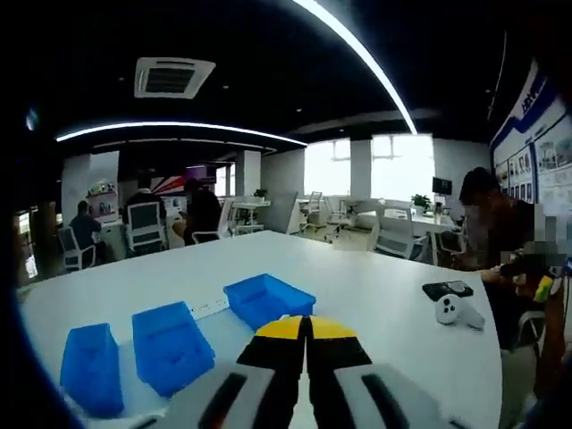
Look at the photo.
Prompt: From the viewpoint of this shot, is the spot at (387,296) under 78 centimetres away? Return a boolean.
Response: True

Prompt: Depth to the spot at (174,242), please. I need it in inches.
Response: 84.0 inches.

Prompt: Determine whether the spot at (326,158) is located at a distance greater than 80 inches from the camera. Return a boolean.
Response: True

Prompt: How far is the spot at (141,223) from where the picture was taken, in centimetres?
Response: 167.9 centimetres.

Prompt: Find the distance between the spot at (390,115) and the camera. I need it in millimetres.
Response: 3078 millimetres.

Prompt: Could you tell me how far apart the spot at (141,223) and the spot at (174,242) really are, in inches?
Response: 22.1 inches.

